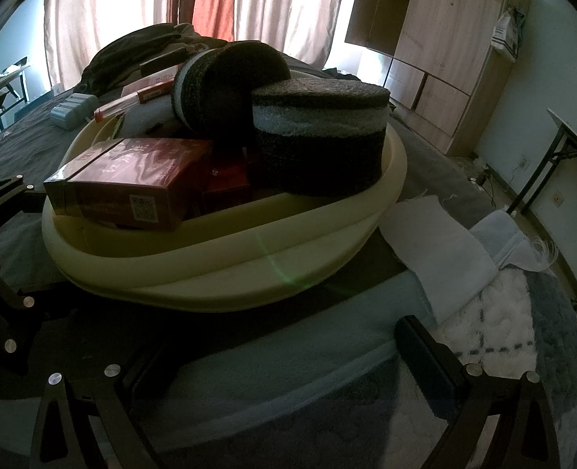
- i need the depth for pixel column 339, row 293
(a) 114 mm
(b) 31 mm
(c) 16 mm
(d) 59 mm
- (a)
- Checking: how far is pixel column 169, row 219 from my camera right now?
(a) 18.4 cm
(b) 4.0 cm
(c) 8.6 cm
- (c)
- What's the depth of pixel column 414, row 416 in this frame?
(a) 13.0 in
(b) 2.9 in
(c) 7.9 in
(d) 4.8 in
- (b)
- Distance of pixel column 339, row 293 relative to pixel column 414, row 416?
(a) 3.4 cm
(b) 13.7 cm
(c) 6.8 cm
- (c)
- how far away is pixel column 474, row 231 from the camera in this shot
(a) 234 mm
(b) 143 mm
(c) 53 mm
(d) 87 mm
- (b)
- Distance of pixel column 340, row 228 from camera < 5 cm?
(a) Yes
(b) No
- (b)
